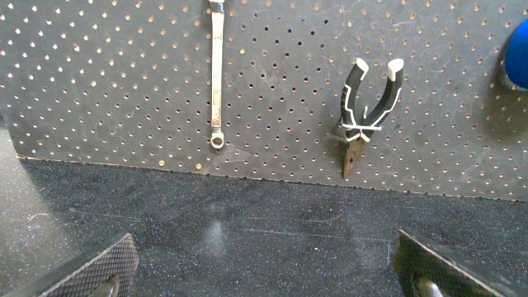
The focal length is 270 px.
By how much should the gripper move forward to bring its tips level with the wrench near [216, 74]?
243 mm

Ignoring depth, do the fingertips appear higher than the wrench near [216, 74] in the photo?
no

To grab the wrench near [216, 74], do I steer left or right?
left

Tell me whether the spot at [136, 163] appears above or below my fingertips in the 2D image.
above

